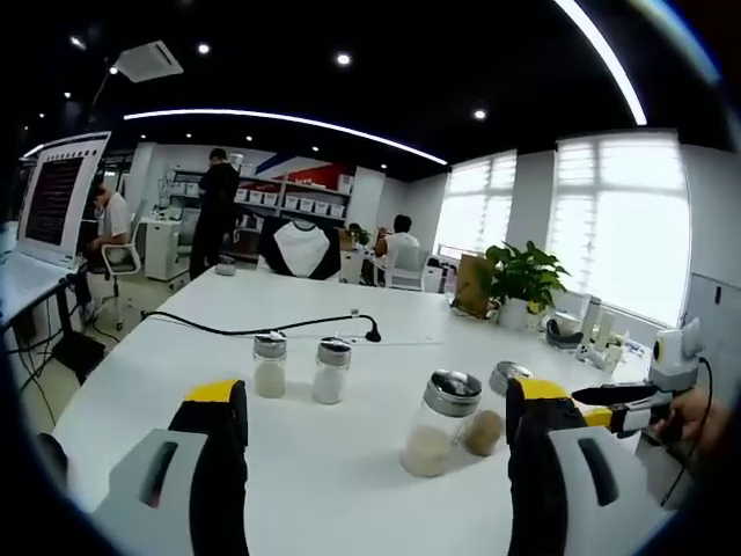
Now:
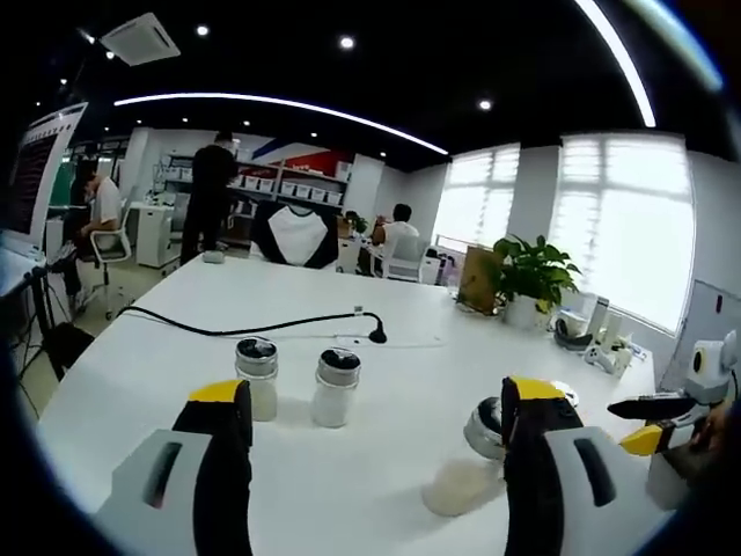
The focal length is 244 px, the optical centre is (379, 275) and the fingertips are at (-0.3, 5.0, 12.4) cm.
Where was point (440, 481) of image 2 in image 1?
[411, 443]
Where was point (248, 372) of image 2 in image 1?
[263, 355]
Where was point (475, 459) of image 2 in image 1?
[437, 424]
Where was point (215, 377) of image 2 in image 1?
[226, 370]
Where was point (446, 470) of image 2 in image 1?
[415, 437]
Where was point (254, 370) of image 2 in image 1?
[268, 353]
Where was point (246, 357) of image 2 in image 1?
[262, 343]
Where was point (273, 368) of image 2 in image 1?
[283, 353]
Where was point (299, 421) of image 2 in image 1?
[302, 397]
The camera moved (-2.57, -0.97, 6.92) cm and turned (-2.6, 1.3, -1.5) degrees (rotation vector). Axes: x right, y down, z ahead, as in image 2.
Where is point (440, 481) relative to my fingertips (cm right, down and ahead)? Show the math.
Same point in image 1: (411, 443)
Lens distortion: too large to triangulate
Estimated depth ≈ 15.0 cm
Right of the camera ≈ 5.3 cm
Down from the camera ≈ 17.8 cm
Offset = (right, down, depth) - fingertips = (5.3, 17.8, 15.0) - (-0.3, 5.0, 12.4) = (5.6, 12.8, 2.6) cm
Is that point where the fingertips would close? no
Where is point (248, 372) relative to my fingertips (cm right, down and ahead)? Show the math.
Same point in image 1: (263, 355)
Lens distortion: too large to triangulate
Estimated depth ≈ 19.3 cm
Right of the camera ≈ -12.4 cm
Down from the camera ≈ 9.1 cm
Offset = (right, down, depth) - fingertips = (-12.4, 9.1, 19.3) - (-0.3, 5.0, 12.4) = (-12.1, 4.1, 6.9) cm
Is that point where the fingertips would close? no
